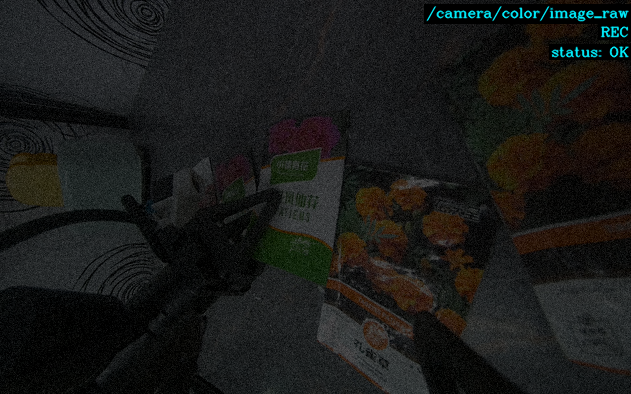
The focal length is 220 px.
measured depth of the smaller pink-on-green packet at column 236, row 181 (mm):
314
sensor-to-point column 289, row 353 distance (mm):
278
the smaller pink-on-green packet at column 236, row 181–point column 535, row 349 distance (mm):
317
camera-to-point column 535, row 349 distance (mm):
128
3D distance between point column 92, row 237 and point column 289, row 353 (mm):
740
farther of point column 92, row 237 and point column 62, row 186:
point column 92, row 237
